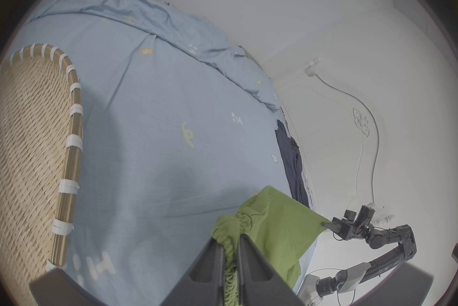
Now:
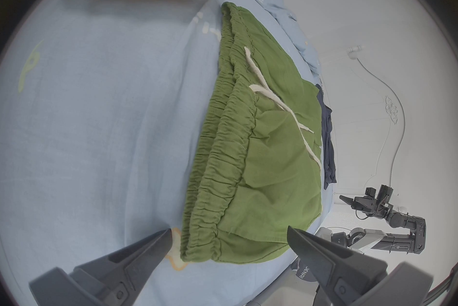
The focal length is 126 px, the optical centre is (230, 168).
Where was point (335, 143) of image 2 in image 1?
[309, 172]
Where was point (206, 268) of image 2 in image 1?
out of view
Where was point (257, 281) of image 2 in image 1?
out of view
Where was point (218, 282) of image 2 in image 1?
out of view
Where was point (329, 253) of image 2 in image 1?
on the gripper
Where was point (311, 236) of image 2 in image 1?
on the gripper
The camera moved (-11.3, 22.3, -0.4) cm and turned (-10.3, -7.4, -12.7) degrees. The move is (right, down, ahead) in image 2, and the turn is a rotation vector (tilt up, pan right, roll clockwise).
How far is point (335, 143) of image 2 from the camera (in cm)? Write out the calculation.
Same point in image 1: (309, 172)
Lens distortion: too large to triangulate
Estimated depth ≈ 79.1 cm
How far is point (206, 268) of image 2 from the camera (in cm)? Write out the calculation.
Same point in image 1: out of view, so can't triangulate
Estimated depth ≈ 9.8 cm
